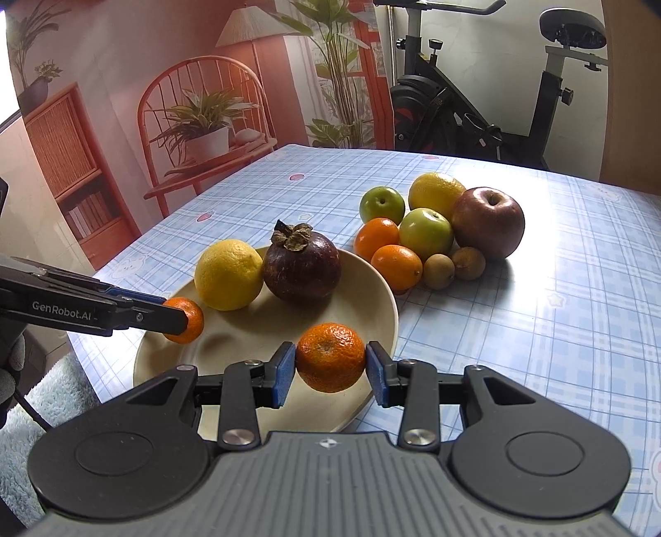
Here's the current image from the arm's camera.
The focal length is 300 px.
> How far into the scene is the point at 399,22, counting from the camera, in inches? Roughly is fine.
~45 in
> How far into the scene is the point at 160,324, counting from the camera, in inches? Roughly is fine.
~7 in
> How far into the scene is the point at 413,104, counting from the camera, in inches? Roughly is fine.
~43 in
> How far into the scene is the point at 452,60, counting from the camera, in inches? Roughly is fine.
~42 in
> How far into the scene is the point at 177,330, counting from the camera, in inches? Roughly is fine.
~7 in
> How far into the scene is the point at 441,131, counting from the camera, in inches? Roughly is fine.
~42 in
